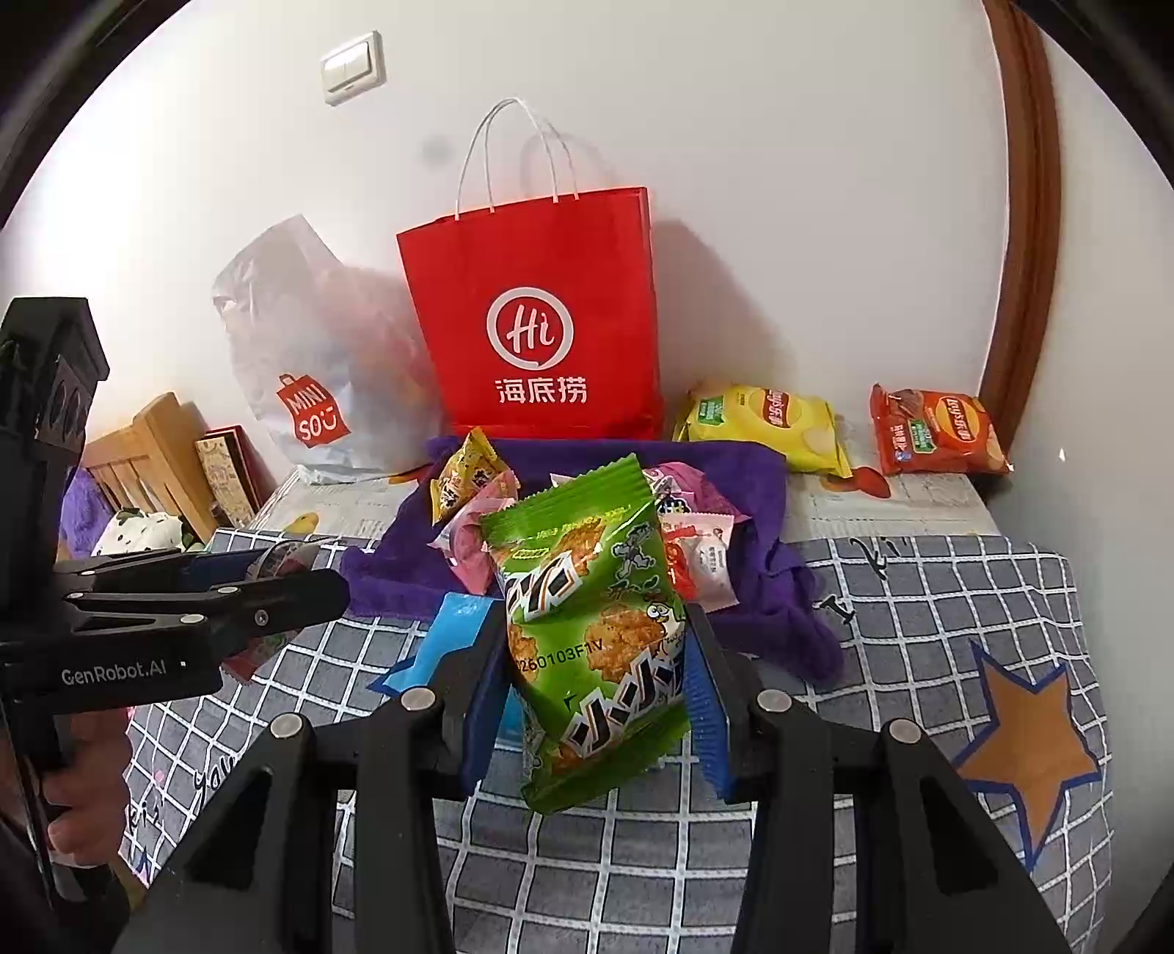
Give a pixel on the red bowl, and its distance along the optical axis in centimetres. I don't see any red bowl in this image.
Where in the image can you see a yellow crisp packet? (x=771, y=426)
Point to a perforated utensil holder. I can't tell, because I don't see any perforated utensil holder.
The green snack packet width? 4.4 centimetres
